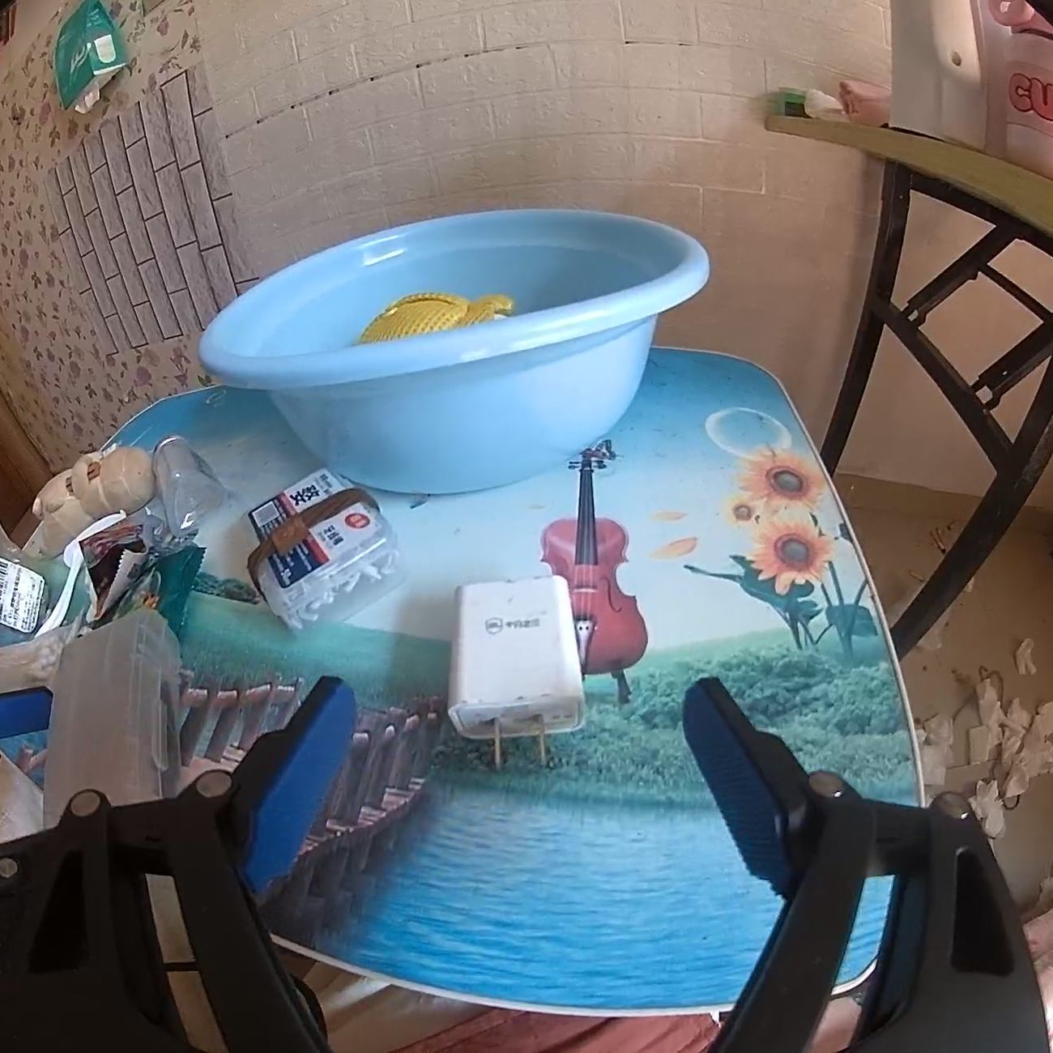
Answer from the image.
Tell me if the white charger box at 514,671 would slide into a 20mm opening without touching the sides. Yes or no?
No

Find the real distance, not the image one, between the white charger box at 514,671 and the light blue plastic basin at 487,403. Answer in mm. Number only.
94

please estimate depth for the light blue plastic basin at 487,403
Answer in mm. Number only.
174

